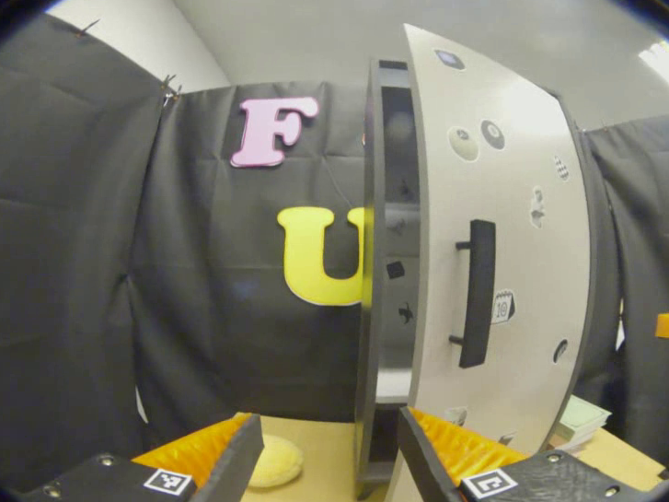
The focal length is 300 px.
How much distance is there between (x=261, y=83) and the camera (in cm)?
101.7

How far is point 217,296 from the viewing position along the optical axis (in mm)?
847

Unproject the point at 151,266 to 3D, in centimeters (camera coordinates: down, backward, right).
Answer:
(4.9, -85.0, -61.6)

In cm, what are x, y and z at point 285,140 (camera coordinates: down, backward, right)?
(-44.0, -95.2, -16.8)

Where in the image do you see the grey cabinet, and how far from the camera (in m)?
(374, 303), 0.400 m

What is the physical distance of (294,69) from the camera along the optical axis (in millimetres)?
2251

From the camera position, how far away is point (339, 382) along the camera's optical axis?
0.816 meters

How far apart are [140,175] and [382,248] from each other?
96.4cm

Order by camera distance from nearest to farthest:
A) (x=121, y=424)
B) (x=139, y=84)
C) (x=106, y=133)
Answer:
(x=121, y=424)
(x=106, y=133)
(x=139, y=84)

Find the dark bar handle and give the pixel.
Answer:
[477,294]

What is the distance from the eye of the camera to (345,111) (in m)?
0.983

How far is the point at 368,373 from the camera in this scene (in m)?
0.392

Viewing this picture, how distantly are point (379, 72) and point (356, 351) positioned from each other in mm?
807

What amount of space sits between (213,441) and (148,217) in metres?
1.001

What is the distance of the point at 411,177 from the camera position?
72.6 centimetres

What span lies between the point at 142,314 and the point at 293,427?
25.92 inches

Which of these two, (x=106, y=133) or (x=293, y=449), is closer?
(x=293, y=449)

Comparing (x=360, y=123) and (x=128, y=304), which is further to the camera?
(x=360, y=123)

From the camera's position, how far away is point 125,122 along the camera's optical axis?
31.13 inches
